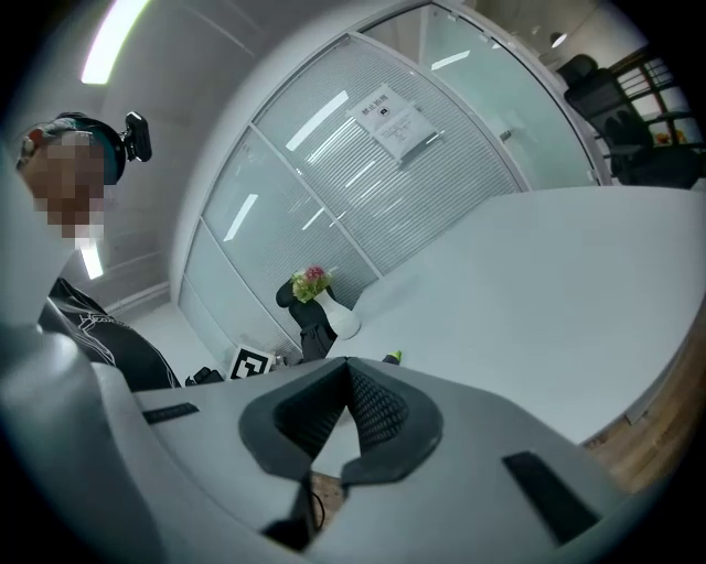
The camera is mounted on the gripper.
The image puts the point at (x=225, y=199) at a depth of 128.2 cm.
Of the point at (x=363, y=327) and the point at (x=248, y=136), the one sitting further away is the point at (x=248, y=136).
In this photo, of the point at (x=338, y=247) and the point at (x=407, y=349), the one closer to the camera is the point at (x=407, y=349).
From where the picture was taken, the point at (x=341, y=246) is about 114.3 cm away.
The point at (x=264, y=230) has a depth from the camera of 127.3 cm.
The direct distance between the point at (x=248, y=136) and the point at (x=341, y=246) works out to 127.9 cm.
